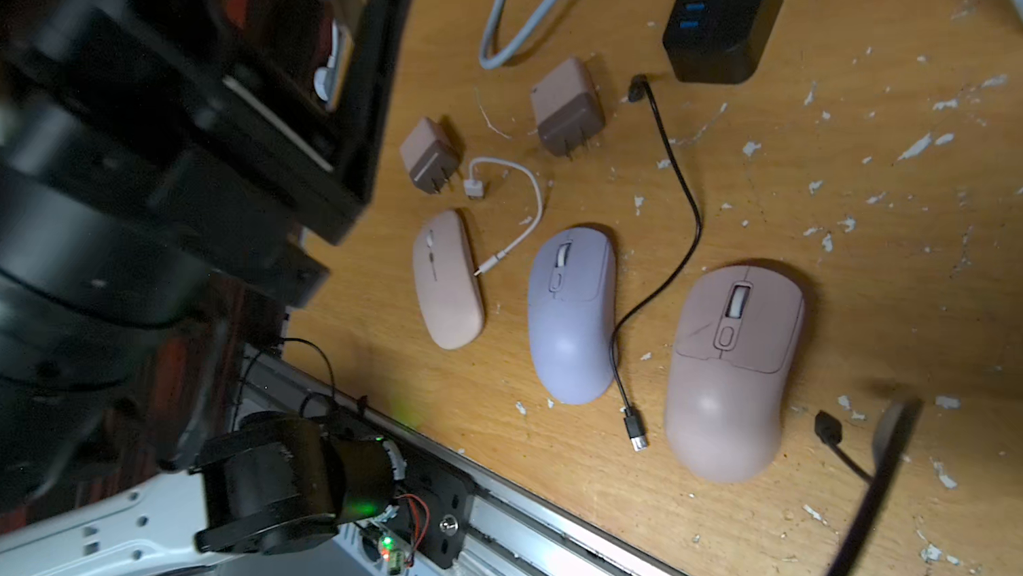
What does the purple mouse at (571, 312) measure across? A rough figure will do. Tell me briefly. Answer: Close to 6 cm.
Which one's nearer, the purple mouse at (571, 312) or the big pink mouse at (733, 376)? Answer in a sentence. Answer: The big pink mouse is in front.
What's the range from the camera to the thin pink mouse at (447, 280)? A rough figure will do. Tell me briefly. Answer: About 37 cm.
